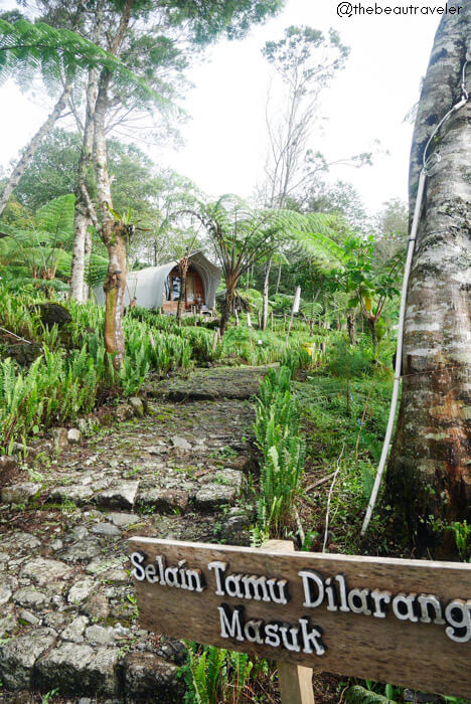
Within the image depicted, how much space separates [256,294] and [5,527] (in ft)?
51.8

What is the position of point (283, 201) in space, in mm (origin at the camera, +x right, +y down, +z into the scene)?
(1684, -5302, 13898)

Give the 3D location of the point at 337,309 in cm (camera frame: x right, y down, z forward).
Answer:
(257, -108, 994)

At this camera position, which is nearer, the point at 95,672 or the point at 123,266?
the point at 95,672

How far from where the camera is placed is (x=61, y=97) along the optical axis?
8375 mm

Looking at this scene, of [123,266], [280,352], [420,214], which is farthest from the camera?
[280,352]

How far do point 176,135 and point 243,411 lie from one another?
525 inches

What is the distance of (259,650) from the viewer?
0.84m

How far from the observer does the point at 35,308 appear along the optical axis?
186 inches

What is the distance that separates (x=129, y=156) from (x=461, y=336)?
2357cm

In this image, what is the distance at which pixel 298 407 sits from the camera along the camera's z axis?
3.46 metres

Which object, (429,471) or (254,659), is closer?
(254,659)

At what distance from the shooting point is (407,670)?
727 mm

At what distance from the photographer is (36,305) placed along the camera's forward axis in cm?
489

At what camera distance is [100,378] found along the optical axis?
3633 mm

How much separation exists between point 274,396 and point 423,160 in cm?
196

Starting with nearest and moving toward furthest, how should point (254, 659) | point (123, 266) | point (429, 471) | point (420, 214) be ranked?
point (254, 659)
point (429, 471)
point (420, 214)
point (123, 266)

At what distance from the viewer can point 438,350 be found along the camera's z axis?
1.58m

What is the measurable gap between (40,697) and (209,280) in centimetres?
1802

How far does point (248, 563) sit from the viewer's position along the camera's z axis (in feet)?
2.76

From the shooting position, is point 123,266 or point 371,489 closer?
point 371,489

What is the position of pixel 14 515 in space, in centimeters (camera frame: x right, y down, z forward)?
(-120, 89, 215)

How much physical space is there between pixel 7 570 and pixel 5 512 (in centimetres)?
52
